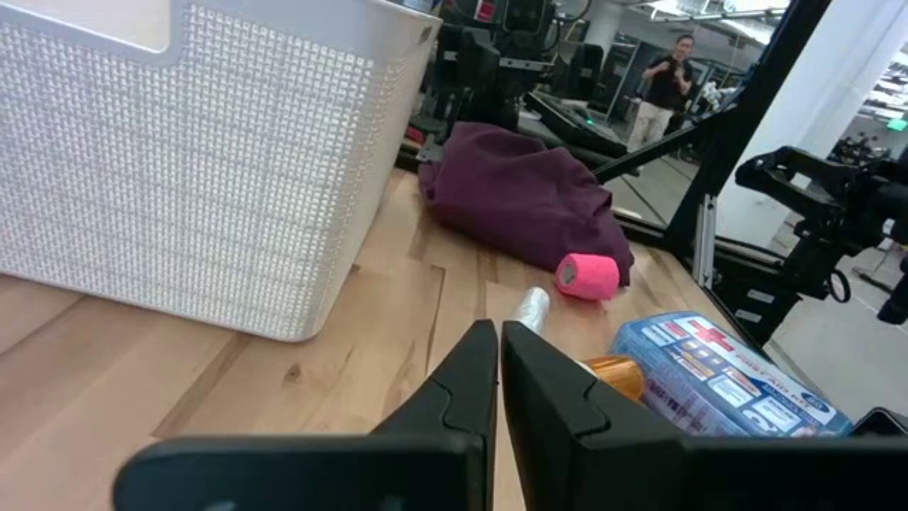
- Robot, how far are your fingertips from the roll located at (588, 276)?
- From the end effector fingertips to the roll located at (588, 276) it is 15.5 in.
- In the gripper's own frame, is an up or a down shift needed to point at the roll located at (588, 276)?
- To aim directly at the roll located at (588, 276), the end effector must shift, in its own frame, down.
